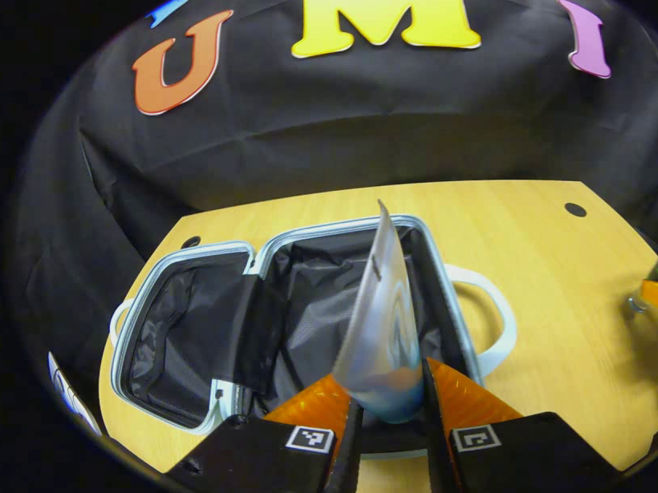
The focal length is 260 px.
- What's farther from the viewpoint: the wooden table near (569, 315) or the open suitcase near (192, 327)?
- the open suitcase
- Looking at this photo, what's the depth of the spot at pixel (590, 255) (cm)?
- approximately 25.2 centimetres
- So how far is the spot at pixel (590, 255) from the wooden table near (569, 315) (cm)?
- approximately 15.8 centimetres
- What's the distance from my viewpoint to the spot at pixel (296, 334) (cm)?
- approximately 28.8 centimetres
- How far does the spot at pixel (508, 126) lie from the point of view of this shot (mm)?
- approximately 370 millimetres
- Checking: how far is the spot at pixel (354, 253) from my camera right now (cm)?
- approximately 35.1 centimetres
